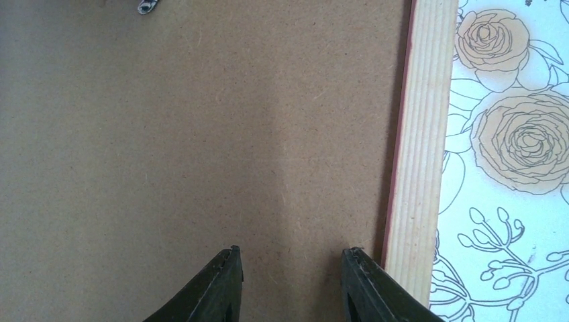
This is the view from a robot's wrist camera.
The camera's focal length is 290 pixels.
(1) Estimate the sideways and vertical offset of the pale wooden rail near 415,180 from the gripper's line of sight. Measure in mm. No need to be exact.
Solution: right 46 / up 19
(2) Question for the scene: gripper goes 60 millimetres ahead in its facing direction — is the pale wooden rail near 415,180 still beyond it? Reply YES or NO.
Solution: NO
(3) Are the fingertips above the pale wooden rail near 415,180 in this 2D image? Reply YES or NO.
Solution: NO
